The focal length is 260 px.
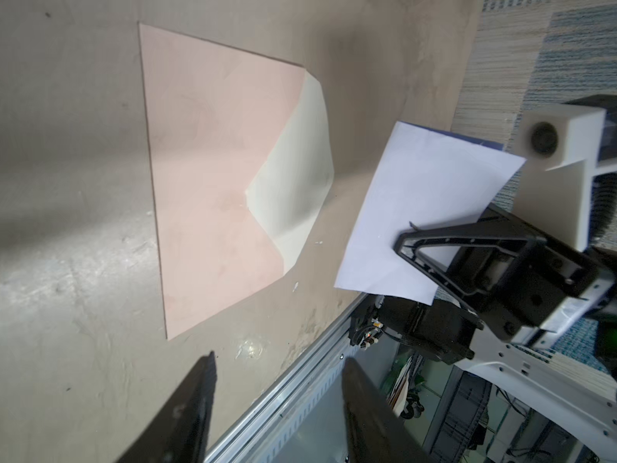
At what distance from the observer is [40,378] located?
4.27 inches

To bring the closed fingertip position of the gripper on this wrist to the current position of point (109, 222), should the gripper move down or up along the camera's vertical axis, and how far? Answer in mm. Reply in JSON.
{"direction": "up", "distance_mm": 52}

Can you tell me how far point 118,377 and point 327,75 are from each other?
0.244 meters

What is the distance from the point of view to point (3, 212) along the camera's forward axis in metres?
0.083

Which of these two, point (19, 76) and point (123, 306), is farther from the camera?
point (123, 306)

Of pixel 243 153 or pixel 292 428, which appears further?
pixel 292 428

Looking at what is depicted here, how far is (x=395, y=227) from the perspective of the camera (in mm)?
199

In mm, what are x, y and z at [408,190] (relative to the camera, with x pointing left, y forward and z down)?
(-66, 186, -27)

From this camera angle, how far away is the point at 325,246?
0.294 metres

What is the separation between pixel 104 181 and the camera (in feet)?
0.350

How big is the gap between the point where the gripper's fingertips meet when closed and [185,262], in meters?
0.092

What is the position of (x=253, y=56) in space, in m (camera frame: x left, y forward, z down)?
(0.033, 0.149, -0.098)

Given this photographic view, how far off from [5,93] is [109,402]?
6.02 inches

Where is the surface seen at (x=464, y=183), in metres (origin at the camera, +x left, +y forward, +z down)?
(-0.104, 0.189, -0.031)

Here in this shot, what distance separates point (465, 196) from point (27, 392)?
0.881ft

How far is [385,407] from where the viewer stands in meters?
0.077

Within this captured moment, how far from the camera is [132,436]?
0.528 feet

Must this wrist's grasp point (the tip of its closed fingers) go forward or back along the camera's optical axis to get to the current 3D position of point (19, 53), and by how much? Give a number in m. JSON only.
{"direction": "back", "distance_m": 0.020}

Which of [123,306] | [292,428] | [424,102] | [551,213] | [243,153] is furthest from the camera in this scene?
[424,102]

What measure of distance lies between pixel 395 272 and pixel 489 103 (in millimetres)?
571

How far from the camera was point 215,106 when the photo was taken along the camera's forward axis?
0.456 feet

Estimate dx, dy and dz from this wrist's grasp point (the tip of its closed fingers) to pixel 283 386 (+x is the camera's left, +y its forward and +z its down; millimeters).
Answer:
(20, 230, 131)

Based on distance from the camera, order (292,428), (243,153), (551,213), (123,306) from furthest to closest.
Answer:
1. (292,428)
2. (551,213)
3. (243,153)
4. (123,306)

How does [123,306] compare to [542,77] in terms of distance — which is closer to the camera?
[123,306]

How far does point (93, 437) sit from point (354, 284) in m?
0.193

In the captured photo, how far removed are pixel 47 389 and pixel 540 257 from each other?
302 millimetres

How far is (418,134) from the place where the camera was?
6.61 inches
